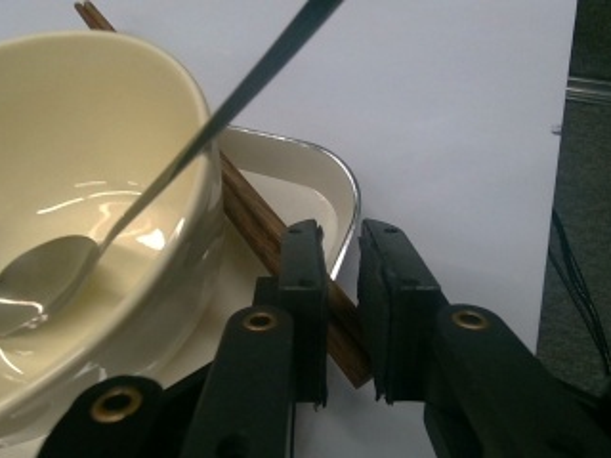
[request] Estimate the extra distance from the camera to the surface at (247, 157) compared with the surface at (188, 287). A rough figure will do. Tell me briefly.
[reply] Roughly 0.07 metres.
[request] How far is the surface at (94, 81) from me, looking through this camera? A rough figure will do. Tell me briefly.
[reply] Looks like 0.13 metres.
[request] How do the cream ceramic bowl at (14, 172) and the surface at (147, 31) compare, which is closer to the camera? Tell me briefly.
[reply] The cream ceramic bowl at (14, 172) is closer.
[request] What depth would a depth sensor at the camera report for the surface at (474, 205)? A rough figure will do. Tell me briefly.
[reply] Close to 0.16 metres.
[request] For this image, is the camera closer to the surface at (235, 20) or not, when compared with the surface at (220, 317)? Reply YES or NO.
[reply] NO
[request] What's the length of the vector from the surface at (94, 81) to the cream ceramic bowl at (14, 172)? A rough figure will do. Tell me briefly.
[reply] About 0.05 metres apart.
[request] Please compute the straight-line distance between the surface at (147, 31) and the surface at (188, 287). A rough figure will do. Tell me briefly.
[reply] Looks like 0.21 metres.
